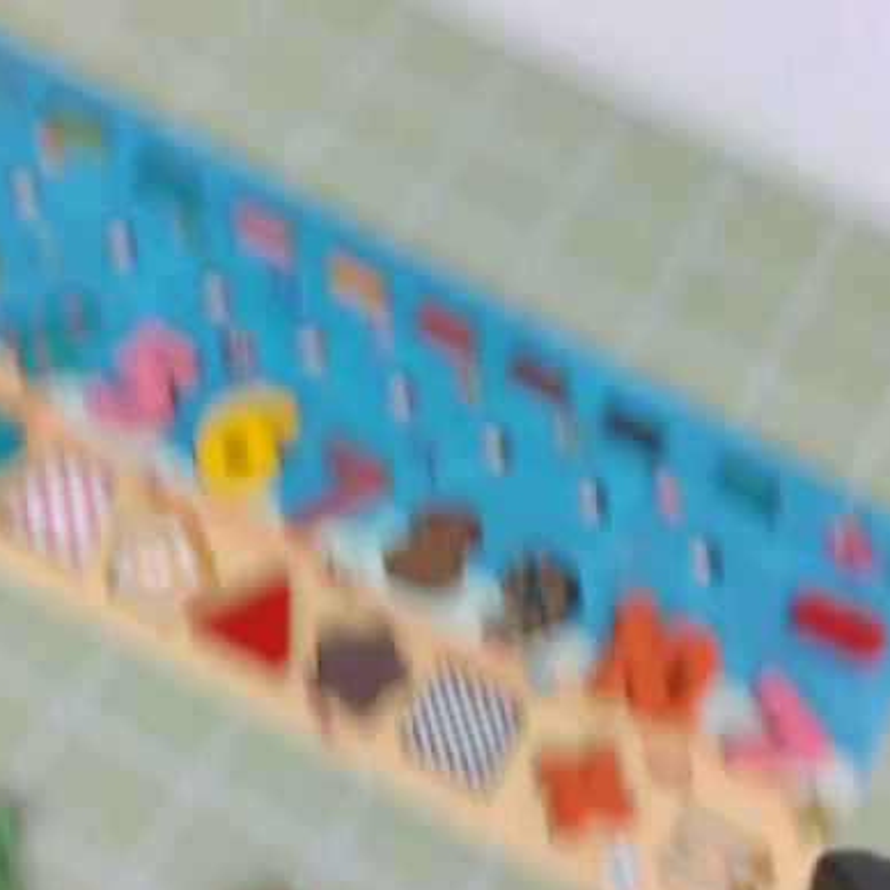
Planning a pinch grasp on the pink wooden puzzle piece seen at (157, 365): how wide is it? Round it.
Just about 1 inch.

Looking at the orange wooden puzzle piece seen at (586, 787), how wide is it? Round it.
Around 1 inch across.

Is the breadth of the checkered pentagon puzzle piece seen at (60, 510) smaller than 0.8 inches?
no

